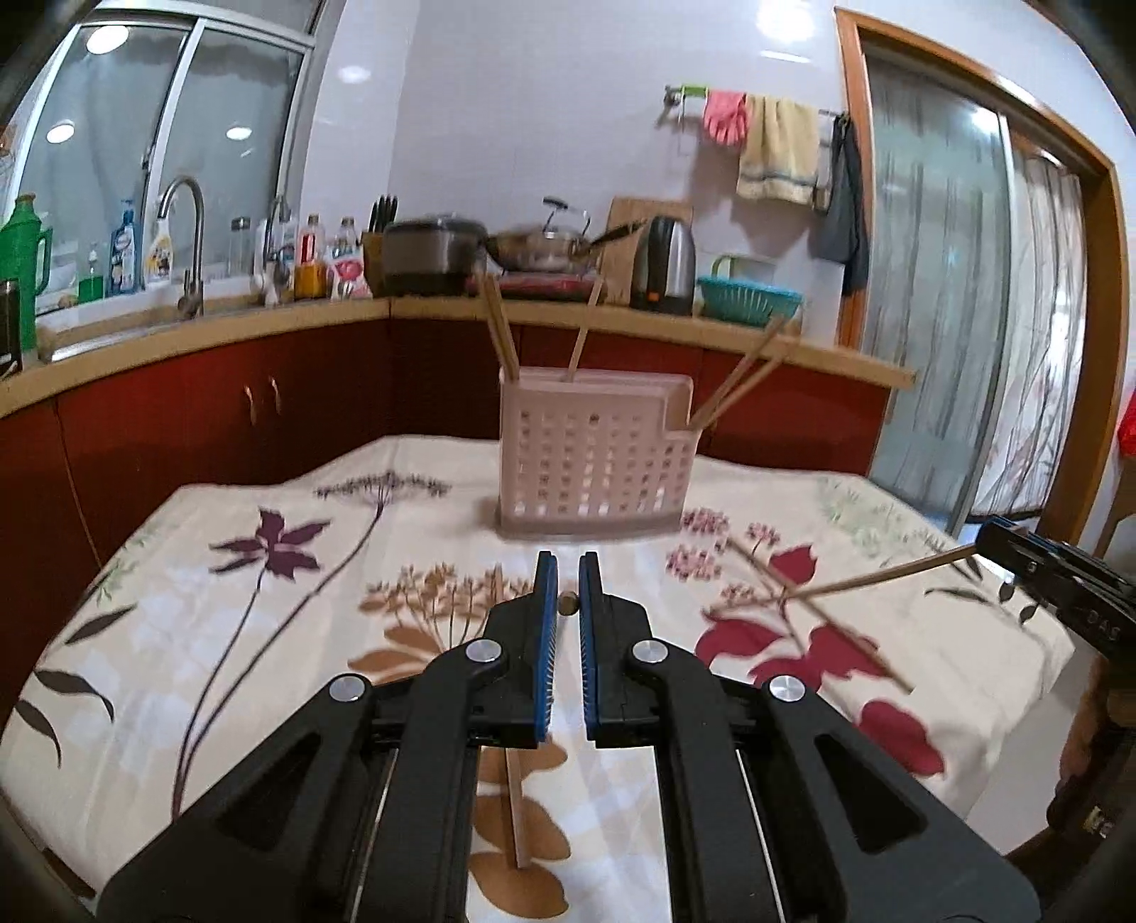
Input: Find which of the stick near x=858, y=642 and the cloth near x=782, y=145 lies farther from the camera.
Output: cloth
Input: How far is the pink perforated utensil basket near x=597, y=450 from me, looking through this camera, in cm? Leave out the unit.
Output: 37.5
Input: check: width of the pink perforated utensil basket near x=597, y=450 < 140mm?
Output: No
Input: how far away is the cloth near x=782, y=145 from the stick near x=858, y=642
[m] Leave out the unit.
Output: 1.258
